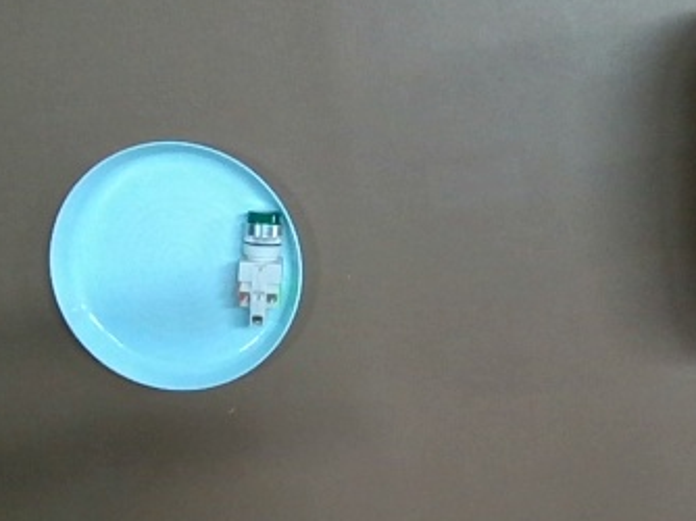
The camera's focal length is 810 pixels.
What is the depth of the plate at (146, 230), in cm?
59.9
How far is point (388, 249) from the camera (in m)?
0.601
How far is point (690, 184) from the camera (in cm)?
58.6
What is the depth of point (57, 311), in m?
0.616
